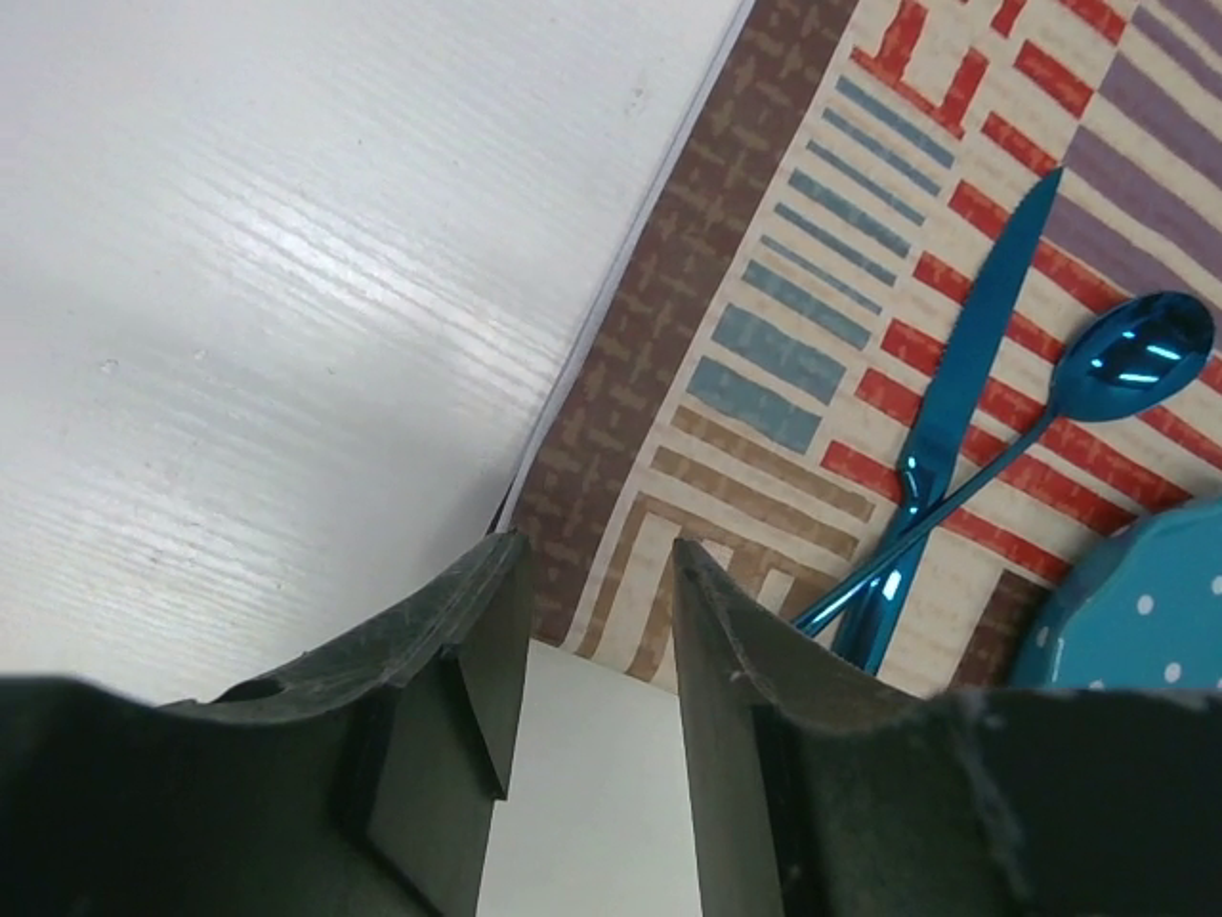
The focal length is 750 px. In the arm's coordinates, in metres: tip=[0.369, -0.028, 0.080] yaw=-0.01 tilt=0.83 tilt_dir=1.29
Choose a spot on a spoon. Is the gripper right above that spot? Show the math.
Spoon: pixel (1142, 348)
Spot straight below the gripper: (515, 512)
Offset right in the image ≈ 0.204 m
Offset up in the image ≈ 0.051 m
Image right, in the arm's axes = (cos(yaw), sin(yaw)) = (cos(-0.01), sin(-0.01)) = (1.000, -0.010)
Image up, in the arm's axes = (-sin(yaw), cos(yaw)) = (0.010, 1.000)
Move = offset right * image right + offset up * image up = 0.204 * (1.000, -0.010) + 0.051 * (0.010, 1.000) = (0.205, 0.049) m
Goal = tip + move = (0.369, -0.028) + (0.205, 0.049) = (0.574, 0.021) m
Length of the move = sqrt(0.205^2 + 0.049^2) = 0.211 m
Lined up (within 0.02 m)? 0.211 >= 0.02, so no
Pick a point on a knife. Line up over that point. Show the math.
Knife: pixel (936, 438)
Spot straight below the gripper: (515, 512)
Offset right in the image ≈ 0.140 m
Offset up in the image ≈ 0.020 m
Image right, in the arm's axes = (cos(yaw), sin(yaw)) = (cos(-0.01), sin(-0.01)) = (1.000, -0.010)
Image up, in the arm's axes = (-sin(yaw), cos(yaw)) = (0.010, 1.000)
Move = offset right * image right + offset up * image up = 0.140 * (1.000, -0.010) + 0.020 * (0.010, 1.000) = (0.140, 0.019) m
Goal = tip + move = (0.369, -0.028) + (0.140, 0.019) = (0.509, -0.009) m
Length of the move = sqrt(0.140^2 + 0.019^2) = 0.141 m
Lined up before the move (within 0.02 m)? 0.141 >= 0.02, so no
